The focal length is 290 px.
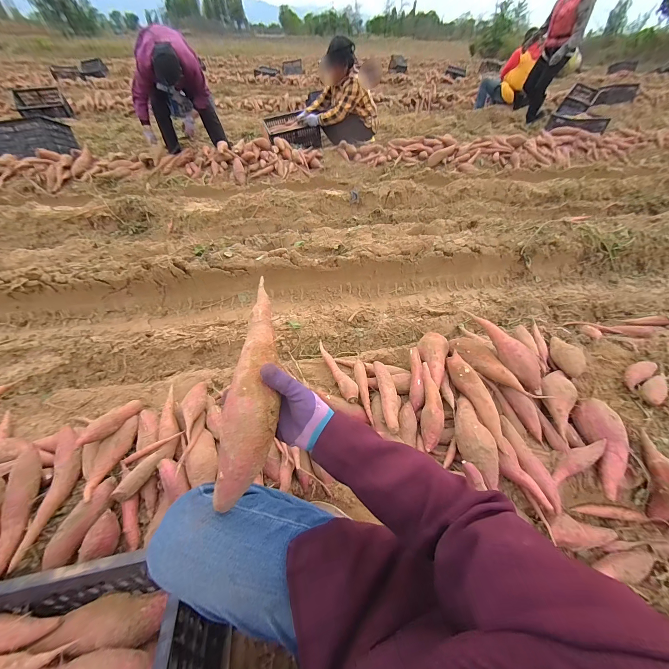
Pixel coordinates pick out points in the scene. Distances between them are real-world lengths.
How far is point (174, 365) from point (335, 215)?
1.35 meters

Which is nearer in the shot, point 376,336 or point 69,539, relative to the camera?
point 69,539

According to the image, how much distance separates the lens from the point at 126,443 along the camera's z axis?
71.0 cm

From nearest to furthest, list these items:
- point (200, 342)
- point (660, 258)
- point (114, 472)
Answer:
point (114, 472) → point (200, 342) → point (660, 258)

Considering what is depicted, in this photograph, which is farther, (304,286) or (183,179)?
(183,179)

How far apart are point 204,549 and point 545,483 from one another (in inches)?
28.75

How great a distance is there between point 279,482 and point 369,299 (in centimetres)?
88.7

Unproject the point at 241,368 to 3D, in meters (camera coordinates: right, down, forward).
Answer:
(-0.116, 0.042, 0.357)

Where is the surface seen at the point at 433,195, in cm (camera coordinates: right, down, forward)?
(68.8, -96.8, 199.1)

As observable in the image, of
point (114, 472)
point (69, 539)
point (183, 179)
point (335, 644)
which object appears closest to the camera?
point (335, 644)

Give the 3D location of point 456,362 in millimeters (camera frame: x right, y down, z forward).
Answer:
(366, 83, 858)

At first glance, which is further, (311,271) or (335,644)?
(311,271)

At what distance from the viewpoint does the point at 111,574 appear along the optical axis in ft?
1.49

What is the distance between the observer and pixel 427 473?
0.33 m

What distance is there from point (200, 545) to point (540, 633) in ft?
1.08

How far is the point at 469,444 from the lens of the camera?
691 millimetres

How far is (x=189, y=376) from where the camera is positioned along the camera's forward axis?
94.3cm

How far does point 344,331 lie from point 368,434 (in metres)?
0.75

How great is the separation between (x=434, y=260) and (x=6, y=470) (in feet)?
5.12

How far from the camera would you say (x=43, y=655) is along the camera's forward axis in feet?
1.25

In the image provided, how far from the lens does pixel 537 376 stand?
81.0 centimetres

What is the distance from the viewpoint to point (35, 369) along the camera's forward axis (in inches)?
38.52

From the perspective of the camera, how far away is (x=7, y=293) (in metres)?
1.14
